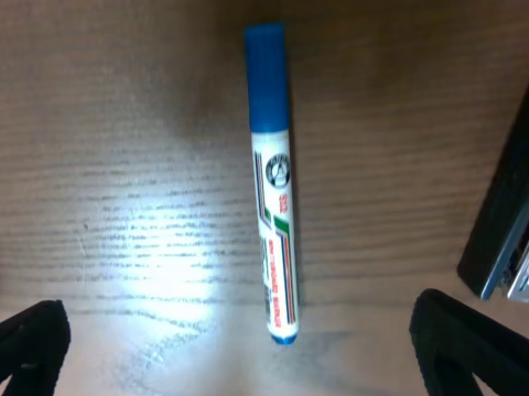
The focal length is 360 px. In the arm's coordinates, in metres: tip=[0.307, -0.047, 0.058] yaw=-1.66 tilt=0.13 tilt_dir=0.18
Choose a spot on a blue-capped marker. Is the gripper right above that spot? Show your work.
Blue-capped marker: pixel (269, 110)
Where the gripper would land: (236, 224)
Error right in the picture ≈ 0.011 m
Error up in the picture ≈ 0.052 m
Picture right, in the arm's axes = (cos(yaw), sin(yaw)) = (cos(-1.66), sin(-1.66)) = (-0.089, -0.996)
Picture up, in the arm's axes = (-sin(yaw), cos(yaw)) = (0.996, -0.089)
Move = error right × picture right + error up × picture up = 0.011 × (-0.089, -0.996) + 0.052 × (0.996, -0.089) = (0.051, -0.016) m
New position = tip + move = (0.307, -0.047) + (0.051, -0.016) = (0.358, -0.063) m
Length of the move = √(0.051² + (-0.016)²) = 0.053 m
Lined up (within 0.02 m)? 0.053 ≥ 0.02, so no
